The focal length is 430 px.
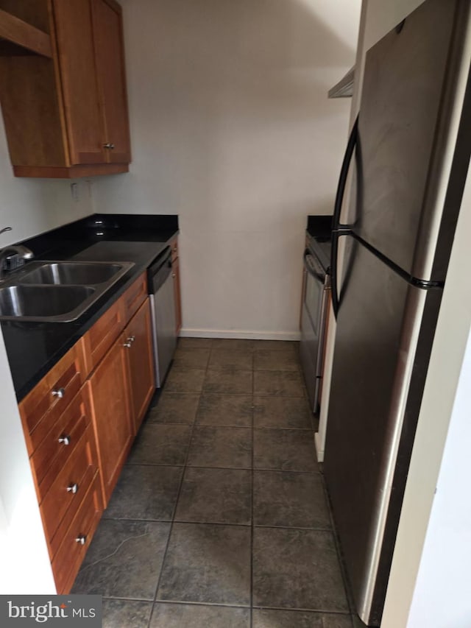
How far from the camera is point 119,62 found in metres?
2.82

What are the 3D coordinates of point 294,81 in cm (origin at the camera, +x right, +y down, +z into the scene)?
(39, -157, 292)

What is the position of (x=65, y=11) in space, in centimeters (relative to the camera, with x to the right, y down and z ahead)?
(-78, -139, 199)

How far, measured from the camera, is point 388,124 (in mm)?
1166

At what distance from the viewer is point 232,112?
302 centimetres

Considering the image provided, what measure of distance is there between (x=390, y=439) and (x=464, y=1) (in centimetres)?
97

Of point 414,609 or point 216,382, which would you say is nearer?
point 414,609

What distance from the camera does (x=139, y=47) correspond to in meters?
2.90

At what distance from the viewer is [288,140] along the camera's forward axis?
306 cm

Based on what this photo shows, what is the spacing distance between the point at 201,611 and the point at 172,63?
3.08 metres

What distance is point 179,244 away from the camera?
337cm

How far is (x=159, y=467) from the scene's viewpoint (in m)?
2.14

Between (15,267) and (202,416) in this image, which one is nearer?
(15,267)

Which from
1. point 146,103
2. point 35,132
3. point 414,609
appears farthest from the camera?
point 146,103

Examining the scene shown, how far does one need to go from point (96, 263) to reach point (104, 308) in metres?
0.70

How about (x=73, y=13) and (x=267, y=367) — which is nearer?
(x=73, y=13)

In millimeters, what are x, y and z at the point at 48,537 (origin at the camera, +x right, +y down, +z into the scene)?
(-537, 639, 1242)

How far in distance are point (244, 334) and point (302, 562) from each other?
2090 mm

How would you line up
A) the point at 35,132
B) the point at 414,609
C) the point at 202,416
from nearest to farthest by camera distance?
the point at 414,609
the point at 35,132
the point at 202,416

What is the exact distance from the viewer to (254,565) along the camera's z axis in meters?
1.64

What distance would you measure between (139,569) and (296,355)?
6.52 ft

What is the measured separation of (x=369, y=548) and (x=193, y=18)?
3.13 metres

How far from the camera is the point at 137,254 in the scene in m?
2.55
